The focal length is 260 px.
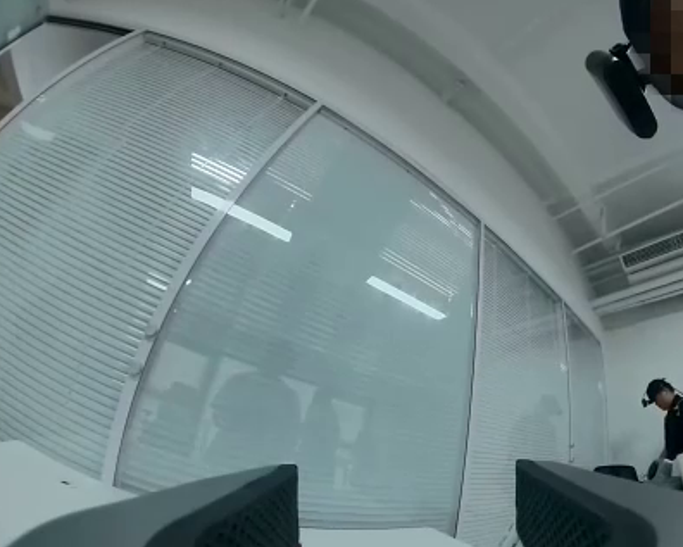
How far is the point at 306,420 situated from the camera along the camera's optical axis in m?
0.645

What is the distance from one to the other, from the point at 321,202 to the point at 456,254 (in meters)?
0.674

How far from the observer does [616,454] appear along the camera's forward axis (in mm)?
1142

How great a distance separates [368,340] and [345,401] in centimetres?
20.8

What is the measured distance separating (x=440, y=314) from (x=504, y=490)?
0.878m

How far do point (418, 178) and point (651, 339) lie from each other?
3.042m

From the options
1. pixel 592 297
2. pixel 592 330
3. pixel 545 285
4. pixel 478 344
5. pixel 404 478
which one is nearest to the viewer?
pixel 404 478

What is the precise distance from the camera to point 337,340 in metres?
0.781

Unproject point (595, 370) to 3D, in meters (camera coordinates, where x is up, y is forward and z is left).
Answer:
(-0.805, 1.578, -2.379)

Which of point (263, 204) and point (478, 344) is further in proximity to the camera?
point (478, 344)

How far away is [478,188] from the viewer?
1.587 meters

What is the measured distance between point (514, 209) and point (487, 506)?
2.008 meters

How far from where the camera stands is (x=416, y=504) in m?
0.607

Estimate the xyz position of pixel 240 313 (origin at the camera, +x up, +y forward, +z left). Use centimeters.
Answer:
(-9.9, 71.4, 27.6)

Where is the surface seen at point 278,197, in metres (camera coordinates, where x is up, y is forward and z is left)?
(0.258, 0.924, 0.215)

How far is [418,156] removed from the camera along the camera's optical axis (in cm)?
140.2

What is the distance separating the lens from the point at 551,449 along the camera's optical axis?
934 mm

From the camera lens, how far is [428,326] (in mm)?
943

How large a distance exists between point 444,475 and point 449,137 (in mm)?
2016

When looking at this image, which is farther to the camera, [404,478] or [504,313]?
[504,313]

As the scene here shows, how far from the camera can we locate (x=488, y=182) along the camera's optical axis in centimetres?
171.9

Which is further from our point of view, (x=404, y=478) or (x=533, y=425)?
(x=533, y=425)

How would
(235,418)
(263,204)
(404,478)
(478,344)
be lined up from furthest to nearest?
(478,344) > (263,204) > (404,478) > (235,418)
